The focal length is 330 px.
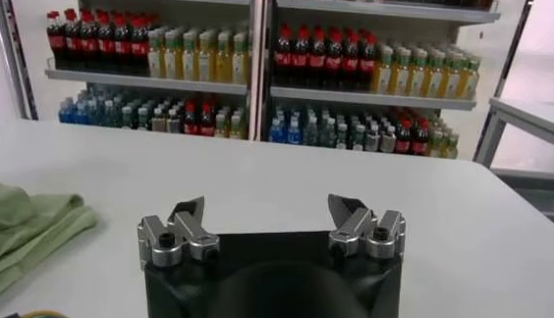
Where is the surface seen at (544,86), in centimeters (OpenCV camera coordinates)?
(164.1, -44.3, 198.4)

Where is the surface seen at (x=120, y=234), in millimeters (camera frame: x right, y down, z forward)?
(-177, 85, 365)

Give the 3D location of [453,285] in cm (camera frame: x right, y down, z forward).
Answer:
(18.2, 13.0, 33.7)

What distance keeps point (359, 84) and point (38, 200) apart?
4.146 ft

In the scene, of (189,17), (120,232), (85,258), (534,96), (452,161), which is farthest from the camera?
(534,96)

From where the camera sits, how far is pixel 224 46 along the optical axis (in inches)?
53.92

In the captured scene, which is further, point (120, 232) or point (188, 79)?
point (188, 79)

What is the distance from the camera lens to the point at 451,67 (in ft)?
4.445

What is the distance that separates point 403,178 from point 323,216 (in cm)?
19.5

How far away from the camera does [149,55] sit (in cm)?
137.8

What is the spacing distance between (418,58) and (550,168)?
1.598 metres

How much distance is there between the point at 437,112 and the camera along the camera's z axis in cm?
169.7

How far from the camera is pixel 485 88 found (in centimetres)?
139.3

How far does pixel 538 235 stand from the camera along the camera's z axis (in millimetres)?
429

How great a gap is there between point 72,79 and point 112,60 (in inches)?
7.73

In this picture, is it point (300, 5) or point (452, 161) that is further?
point (300, 5)

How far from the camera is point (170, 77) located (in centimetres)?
140.9

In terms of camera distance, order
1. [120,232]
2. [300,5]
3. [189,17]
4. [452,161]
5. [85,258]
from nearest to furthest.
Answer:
[85,258], [120,232], [452,161], [300,5], [189,17]

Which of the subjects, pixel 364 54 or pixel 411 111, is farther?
pixel 411 111

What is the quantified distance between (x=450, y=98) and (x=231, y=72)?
952 mm

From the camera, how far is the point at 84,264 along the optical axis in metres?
0.321

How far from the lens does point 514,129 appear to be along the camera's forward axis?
210.1 centimetres

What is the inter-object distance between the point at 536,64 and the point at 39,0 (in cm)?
303.9
